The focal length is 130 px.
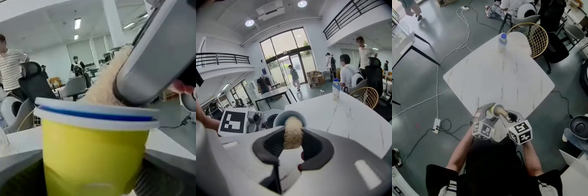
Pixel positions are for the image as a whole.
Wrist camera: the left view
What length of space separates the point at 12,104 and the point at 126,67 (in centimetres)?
127.3

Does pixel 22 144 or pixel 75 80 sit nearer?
pixel 22 144

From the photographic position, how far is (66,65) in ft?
19.258

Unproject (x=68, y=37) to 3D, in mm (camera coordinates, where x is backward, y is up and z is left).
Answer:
(-5462, 2707, 1283)

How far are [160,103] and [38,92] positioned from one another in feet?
6.487

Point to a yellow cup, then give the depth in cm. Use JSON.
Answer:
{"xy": [95, 171], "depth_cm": 5.9}

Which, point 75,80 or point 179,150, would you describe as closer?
point 179,150

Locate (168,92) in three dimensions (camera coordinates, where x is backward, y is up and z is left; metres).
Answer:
(-2.133, 0.075, -1.196)

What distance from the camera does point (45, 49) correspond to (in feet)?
17.933

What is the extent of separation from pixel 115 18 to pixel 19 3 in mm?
2199

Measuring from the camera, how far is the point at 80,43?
565.6 centimetres

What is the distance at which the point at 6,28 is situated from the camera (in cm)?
298.8

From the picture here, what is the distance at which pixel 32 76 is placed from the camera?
1.289 metres

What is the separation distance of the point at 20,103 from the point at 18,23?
312.9 centimetres

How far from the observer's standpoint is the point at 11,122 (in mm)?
1032

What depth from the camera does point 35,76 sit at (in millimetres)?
1347

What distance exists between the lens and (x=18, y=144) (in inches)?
19.33
